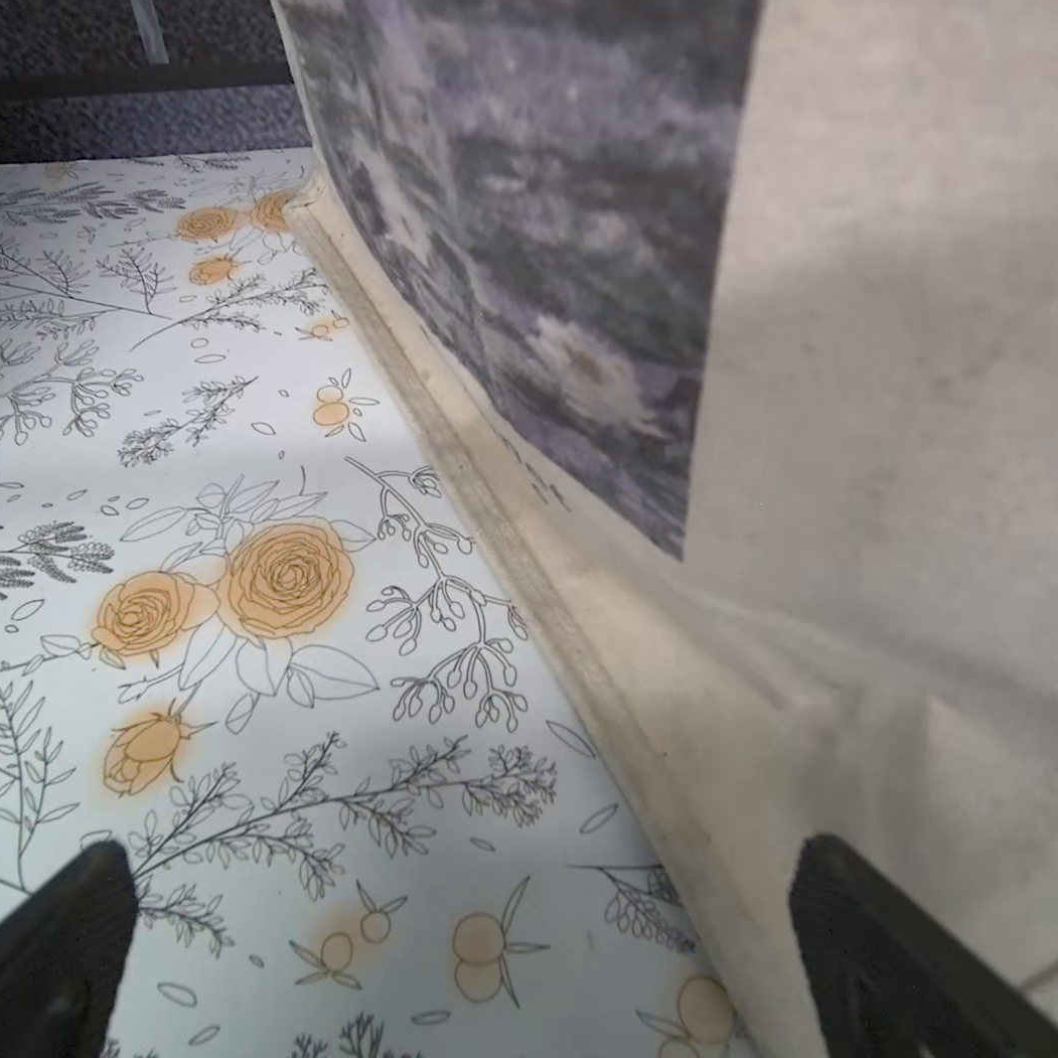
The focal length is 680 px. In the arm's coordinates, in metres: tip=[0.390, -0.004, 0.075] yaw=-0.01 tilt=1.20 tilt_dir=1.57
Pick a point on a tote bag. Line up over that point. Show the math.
Tote bag: at (1049, 405)
Spot straight below the gripper: (466, 966)
Error right in the picture ≈ 0.059 m
Error up in the picture ≈ 0.025 m
Picture right, in the arm's axes = (cos(yaw), sin(yaw)) = (cos(-0.01), sin(-0.01)) = (1.000, -0.010)
Picture up, in the arm's axes = (-sin(yaw), cos(yaw)) = (0.010, 1.000)
Move = error right * picture right + error up * picture up = 0.059 * (1.000, -0.010) + 0.025 * (0.010, 1.000) = (0.059, 0.024) m
New position = tip + move = (0.390, -0.004) + (0.059, 0.024) = (0.449, 0.020) m
Distance to move = sqrt(0.059^2 + 0.024^2) = 0.064 m
Lined up already (within 0.02 m)? 0.064 >= 0.02, so no
